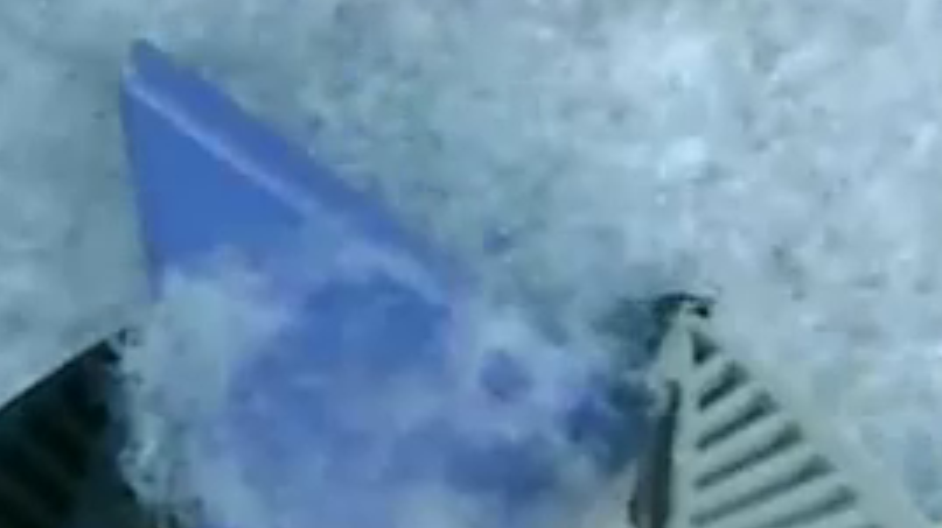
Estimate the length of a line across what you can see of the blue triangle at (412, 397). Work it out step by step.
Real size ≈ 3.0 cm
Edge pixels: (196, 431), (601, 369)
Size in pixels = √((601 - 196)² + (431 - 369)²) = 410 px
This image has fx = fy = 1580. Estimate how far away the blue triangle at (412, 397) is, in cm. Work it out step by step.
Distance from the camera = focal length × real size / size in pixels = 1580 × 3.0 / 410 = 11.6 cm
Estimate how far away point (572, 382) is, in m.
0.114
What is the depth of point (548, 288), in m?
0.120
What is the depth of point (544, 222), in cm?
11.8
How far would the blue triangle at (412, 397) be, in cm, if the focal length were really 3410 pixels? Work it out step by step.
Distance from the camera = focal length × real size / size in pixels = 3410 × 3.0 / 410 = 25.0 cm
